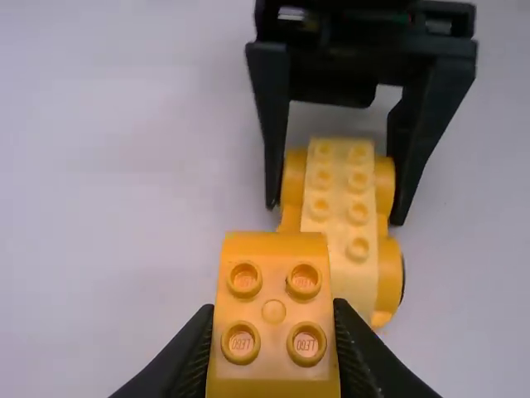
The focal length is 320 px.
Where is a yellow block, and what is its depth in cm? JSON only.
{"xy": [273, 337], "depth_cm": 8.2}
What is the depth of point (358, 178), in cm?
15.1
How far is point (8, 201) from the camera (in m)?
0.21
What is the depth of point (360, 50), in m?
0.14
